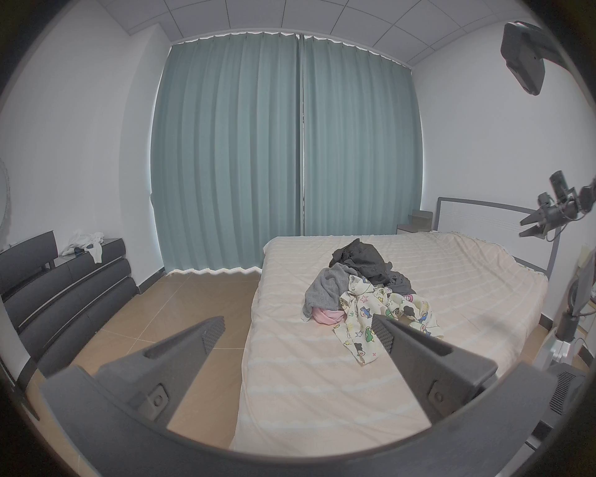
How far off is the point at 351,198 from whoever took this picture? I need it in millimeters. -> 1731
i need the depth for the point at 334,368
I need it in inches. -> 11.5
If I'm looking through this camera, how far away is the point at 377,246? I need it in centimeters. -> 119.6
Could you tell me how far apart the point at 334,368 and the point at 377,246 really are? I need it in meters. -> 1.085
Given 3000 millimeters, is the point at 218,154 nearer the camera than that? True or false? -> True
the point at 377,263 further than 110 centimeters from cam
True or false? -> False
